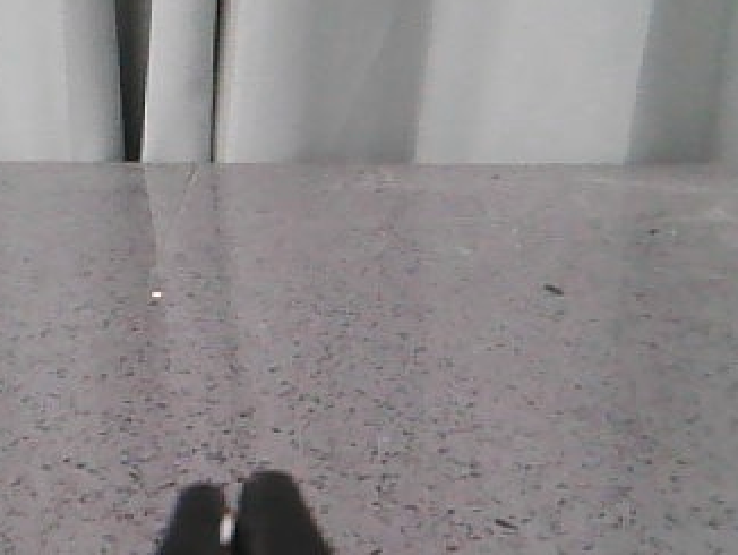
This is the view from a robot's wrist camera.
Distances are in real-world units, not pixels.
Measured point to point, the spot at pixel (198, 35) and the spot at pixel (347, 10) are 8.6cm apart.
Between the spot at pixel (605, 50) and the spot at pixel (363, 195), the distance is 16.2cm.
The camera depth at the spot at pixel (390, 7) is 64.7cm.
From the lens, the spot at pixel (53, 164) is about 62.0cm away.
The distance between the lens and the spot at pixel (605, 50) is 62.9cm.
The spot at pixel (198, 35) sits 60.8cm from the camera.
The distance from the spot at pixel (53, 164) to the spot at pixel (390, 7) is 21.4cm.
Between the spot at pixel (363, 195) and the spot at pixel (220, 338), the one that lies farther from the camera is the spot at pixel (363, 195).
